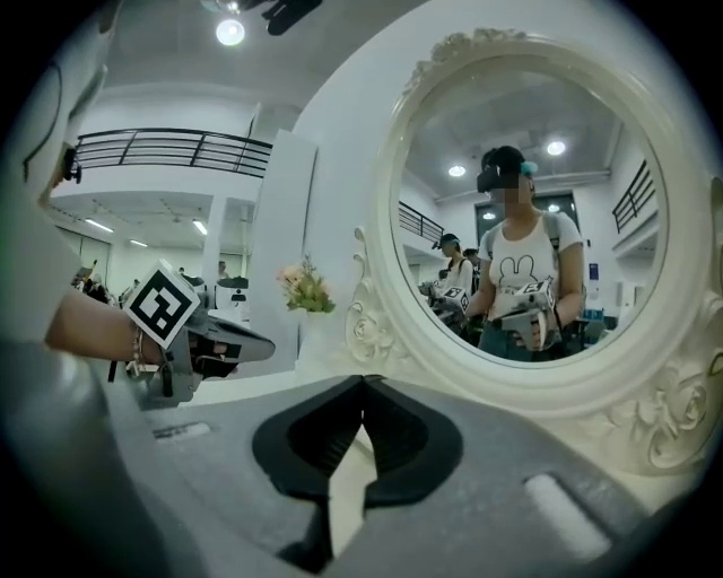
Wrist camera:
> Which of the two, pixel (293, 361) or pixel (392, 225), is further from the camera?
Pixel (293, 361) is further.
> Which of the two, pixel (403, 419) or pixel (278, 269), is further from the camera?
Pixel (278, 269) is further.
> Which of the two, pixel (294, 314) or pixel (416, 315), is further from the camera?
Pixel (294, 314) is further.
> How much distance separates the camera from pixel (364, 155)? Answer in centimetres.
Close to 44.7 centimetres.
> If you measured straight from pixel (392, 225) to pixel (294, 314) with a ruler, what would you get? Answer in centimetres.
Roughly 70.9 centimetres.
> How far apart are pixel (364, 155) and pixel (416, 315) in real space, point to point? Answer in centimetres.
Roughly 50.0 centimetres.
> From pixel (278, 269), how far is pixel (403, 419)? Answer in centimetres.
Around 86.1 centimetres.
